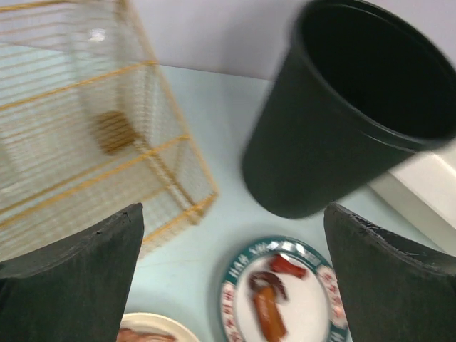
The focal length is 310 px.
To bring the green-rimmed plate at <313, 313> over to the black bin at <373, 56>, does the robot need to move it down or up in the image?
Up.
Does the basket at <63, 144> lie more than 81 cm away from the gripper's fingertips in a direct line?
No.
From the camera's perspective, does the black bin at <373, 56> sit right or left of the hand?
Right.
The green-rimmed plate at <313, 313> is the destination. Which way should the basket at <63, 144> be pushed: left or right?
Right.
